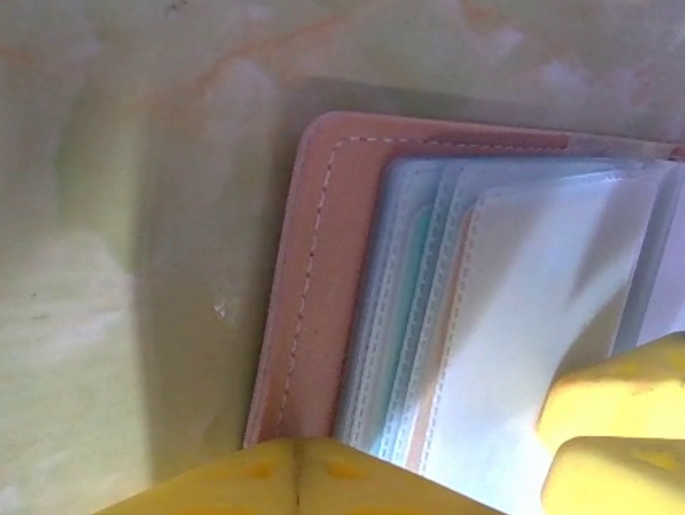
> Depth reading at point column 68, row 140?
Approximately 61 mm.
> Where along the depth axis is point column 304, row 113, counting from the camera?
Approximately 79 mm.
> Now determine: point column 15, row 490 or point column 666, row 229, which is farther from the camera?
Point column 666, row 229.
